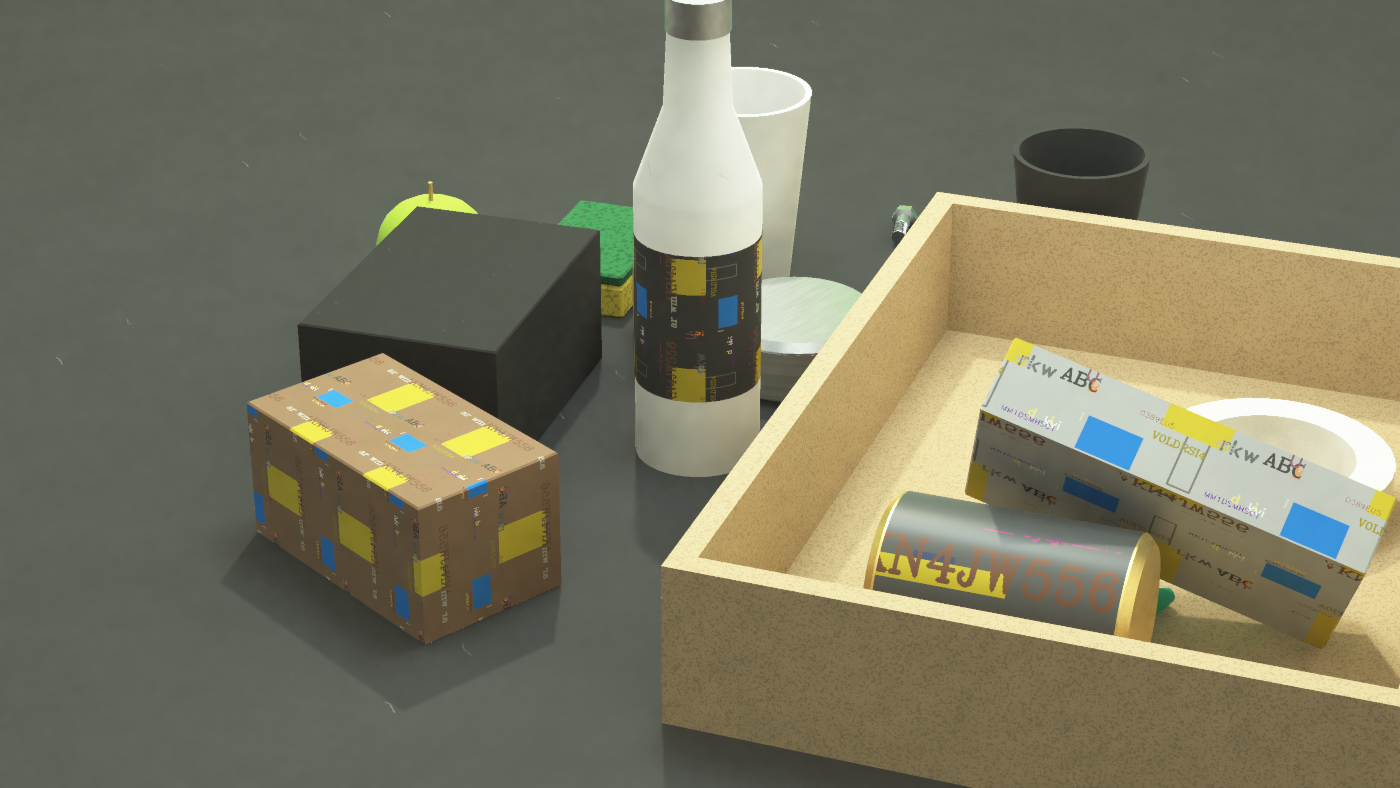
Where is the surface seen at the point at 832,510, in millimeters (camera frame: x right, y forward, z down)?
(61, 1327, 54)

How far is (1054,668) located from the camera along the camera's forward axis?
1.099 meters

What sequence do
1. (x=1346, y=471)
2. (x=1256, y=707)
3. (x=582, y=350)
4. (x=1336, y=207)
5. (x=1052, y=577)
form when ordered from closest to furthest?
(x=1256, y=707), (x=1052, y=577), (x=1346, y=471), (x=582, y=350), (x=1336, y=207)

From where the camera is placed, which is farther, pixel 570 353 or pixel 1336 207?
pixel 1336 207

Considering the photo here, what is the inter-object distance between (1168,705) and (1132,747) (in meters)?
0.025

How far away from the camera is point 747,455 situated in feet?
4.017

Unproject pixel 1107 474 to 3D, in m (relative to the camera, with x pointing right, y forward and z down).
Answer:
(0.166, 1.168, 0.033)

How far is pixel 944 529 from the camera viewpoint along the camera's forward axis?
1169 mm

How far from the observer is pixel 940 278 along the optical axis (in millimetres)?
1464

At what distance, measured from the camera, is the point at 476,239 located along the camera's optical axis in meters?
1.427

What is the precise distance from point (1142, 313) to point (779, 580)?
39.1 centimetres

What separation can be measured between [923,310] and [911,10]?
0.544 meters

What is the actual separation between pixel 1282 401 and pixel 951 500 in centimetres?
25.3

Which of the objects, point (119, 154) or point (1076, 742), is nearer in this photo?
point (1076, 742)

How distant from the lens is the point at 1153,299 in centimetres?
144.7

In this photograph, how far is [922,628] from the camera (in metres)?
1.112

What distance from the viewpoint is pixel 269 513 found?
1299 mm
